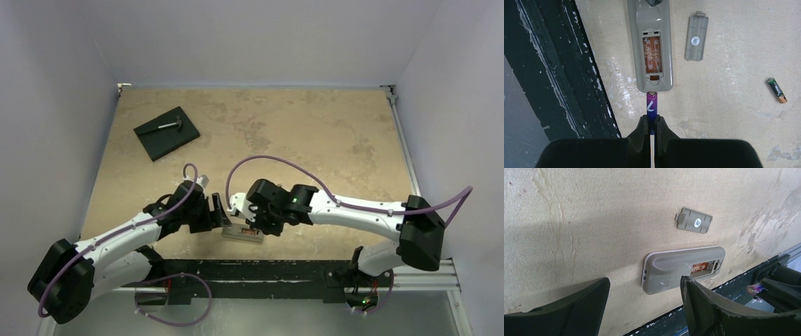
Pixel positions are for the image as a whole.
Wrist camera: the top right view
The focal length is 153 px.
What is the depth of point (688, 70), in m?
0.215
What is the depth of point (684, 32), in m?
0.200
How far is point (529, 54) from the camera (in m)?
0.202
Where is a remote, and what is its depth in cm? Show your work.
Location: (652, 24)
Endpoints: (632, 46), (671, 44)
Size in the image = √((671 - 632)² + (46 - 44)²) = 39 px
True size ≈ 4.8 cm
Distance from the camera = focal length · true size / size in the image = 153 · 4.8 / 39 = 18.8 cm
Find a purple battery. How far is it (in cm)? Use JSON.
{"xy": [651, 101], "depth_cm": 14.1}
